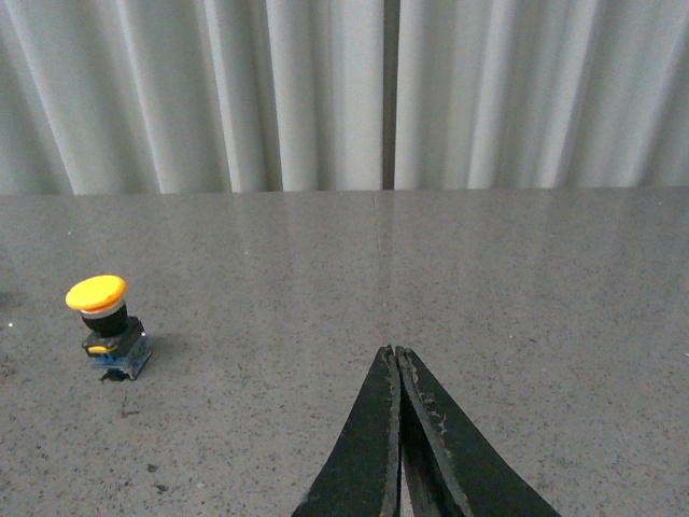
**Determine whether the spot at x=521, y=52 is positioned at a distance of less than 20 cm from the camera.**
no

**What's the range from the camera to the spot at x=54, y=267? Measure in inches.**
19.1 in or so.

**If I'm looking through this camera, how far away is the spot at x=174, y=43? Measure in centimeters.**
It's 60.3 cm away.

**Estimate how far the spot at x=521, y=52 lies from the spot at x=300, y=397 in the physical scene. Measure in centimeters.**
About 55.3 cm.

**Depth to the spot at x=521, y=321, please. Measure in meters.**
0.388 m, roughly.

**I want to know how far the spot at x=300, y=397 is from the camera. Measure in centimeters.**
I'd say 31.5 cm.

